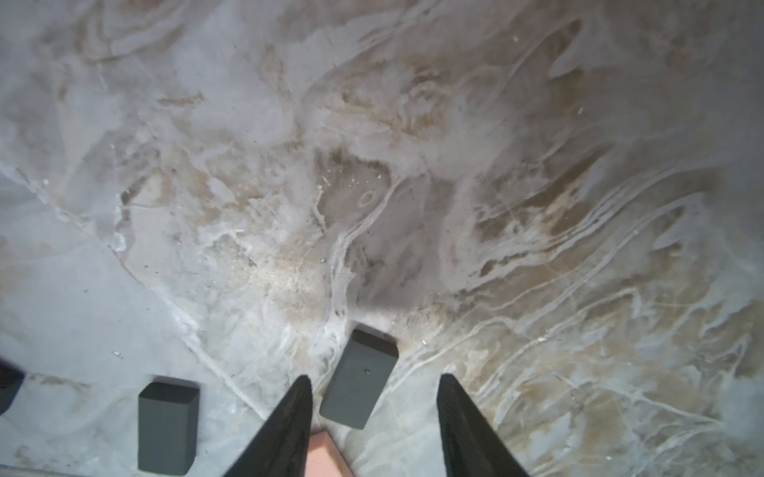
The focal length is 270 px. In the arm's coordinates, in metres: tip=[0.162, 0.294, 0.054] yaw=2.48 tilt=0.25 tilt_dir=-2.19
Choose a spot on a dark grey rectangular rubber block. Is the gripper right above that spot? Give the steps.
Dark grey rectangular rubber block: at (370, 355)
Spot straight below the gripper: (379, 326)
Error right in the image ≈ -0.004 m
Error up in the image ≈ -0.008 m
Image right, in the arm's axes = (cos(yaw), sin(yaw)) = (cos(2.48), sin(2.48)) = (-0.789, 0.614)
Image up, in the arm's axes = (-sin(yaw), cos(yaw)) = (-0.614, -0.789)
Move = error right * image right + error up * image up = -0.004 * (-0.789, 0.614) + (-0.008) * (-0.614, -0.789) = (0.008, 0.004) m
Target = tip + move = (0.162, 0.294) + (0.008, 0.004) = (0.170, 0.298) m
Length of the move = sqrt(0.008^2 + 0.004^2) = 0.009 m
Lined up (within 0.02 m)? 0.009 < 0.02, so yes
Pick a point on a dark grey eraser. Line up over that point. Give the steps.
Dark grey eraser: at (168, 403)
Spot straight below the gripper: (379, 326)
Error right in the image ≈ -0.102 m
Error up in the image ≈ -0.031 m
Image right, in the arm's axes = (cos(yaw), sin(yaw)) = (cos(2.48), sin(2.48)) = (-0.789, 0.614)
Image up, in the arm's axes = (-sin(yaw), cos(yaw)) = (-0.614, -0.789)
Move = error right * image right + error up * image up = -0.102 * (-0.789, 0.614) + (-0.031) * (-0.614, -0.789) = (0.100, -0.038) m
Target = tip + move = (0.162, 0.294) + (0.100, -0.038) = (0.262, 0.256) m
Length of the move = sqrt(0.100^2 + (-0.038)^2) = 0.107 m
Lined up already (within 0.02 m)? 0.107 >= 0.02, so no
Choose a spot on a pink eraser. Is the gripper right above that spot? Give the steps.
Pink eraser: at (324, 459)
Spot straight below the gripper: (379, 326)
Error right in the image ≈ -0.028 m
Error up in the image ≈ -0.066 m
Image right, in the arm's axes = (cos(yaw), sin(yaw)) = (cos(2.48), sin(2.48)) = (-0.789, 0.614)
Image up, in the arm's axes = (-sin(yaw), cos(yaw)) = (-0.614, -0.789)
Move = error right * image right + error up * image up = -0.028 * (-0.789, 0.614) + (-0.066) * (-0.614, -0.789) = (0.063, 0.035) m
Target = tip + move = (0.162, 0.294) + (0.063, 0.035) = (0.225, 0.329) m
Length of the move = sqrt(0.063^2 + 0.035^2) = 0.072 m
Lined up (within 0.02 m)? 0.072 >= 0.02, so no
